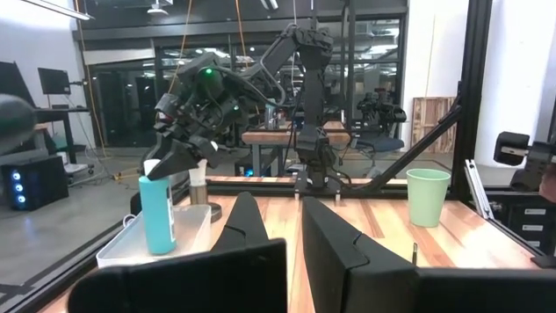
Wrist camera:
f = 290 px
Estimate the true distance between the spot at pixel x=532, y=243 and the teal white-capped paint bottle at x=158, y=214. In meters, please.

Approx. 0.882 m

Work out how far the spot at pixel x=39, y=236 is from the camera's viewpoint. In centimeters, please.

Approx. 234.0 cm

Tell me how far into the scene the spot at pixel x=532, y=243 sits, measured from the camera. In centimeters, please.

Approx. 70.1 cm

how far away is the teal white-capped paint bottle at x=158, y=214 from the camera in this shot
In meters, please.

Approx. 0.479 m

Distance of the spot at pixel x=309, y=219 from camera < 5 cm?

No

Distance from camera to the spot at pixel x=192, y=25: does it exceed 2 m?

Yes

